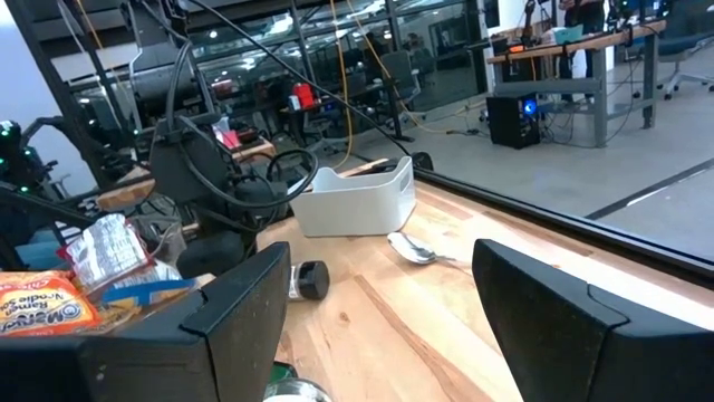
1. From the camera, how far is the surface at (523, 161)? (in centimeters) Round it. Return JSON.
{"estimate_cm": 308}
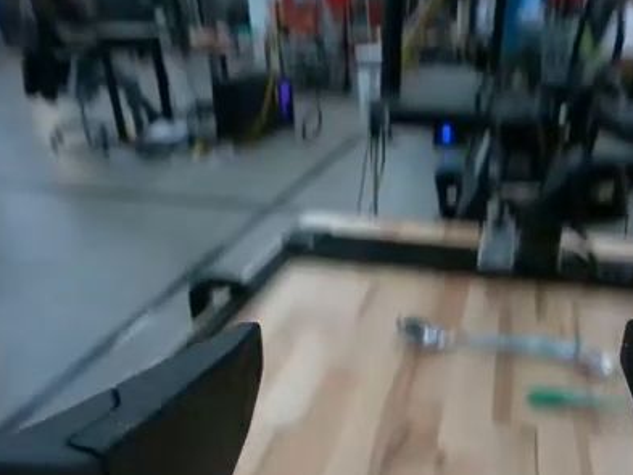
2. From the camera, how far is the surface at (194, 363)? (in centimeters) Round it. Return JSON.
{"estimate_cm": 9}
